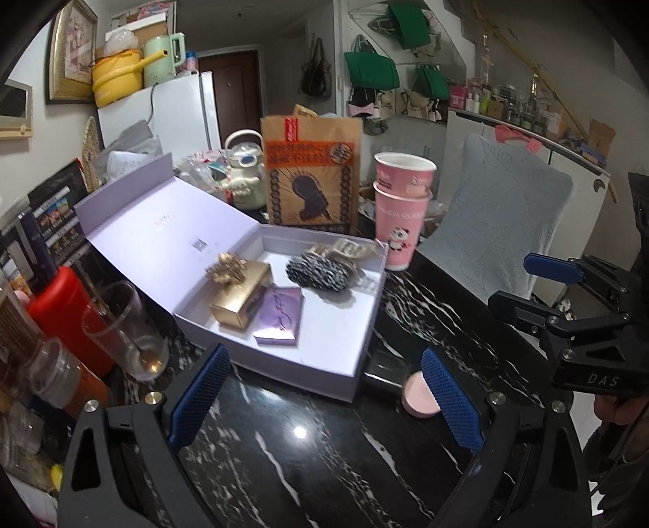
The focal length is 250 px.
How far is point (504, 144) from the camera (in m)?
0.62
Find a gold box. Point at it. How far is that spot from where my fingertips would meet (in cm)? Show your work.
Where the fingertips would meet: at (323, 339), depth ≈ 13.1 cm
Gold box: at (235, 305), depth ≈ 29.7 cm
Ahead = object depth − fingertip depth = 29.7 − 13.1 = 16.6 cm
Right of the fingertips ≈ -11.0 cm
Down from the fingertips ≈ 0.3 cm
Distance = √(ahead² + right² + down²) = √(16.6² + (-11.0)² + 0.3²) = 19.9 cm
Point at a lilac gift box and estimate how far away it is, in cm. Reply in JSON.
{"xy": [161, 230], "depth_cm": 32.2}
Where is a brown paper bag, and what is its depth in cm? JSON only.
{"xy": [312, 156], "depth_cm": 35.2}
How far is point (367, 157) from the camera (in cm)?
208.0
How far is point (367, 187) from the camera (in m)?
2.23
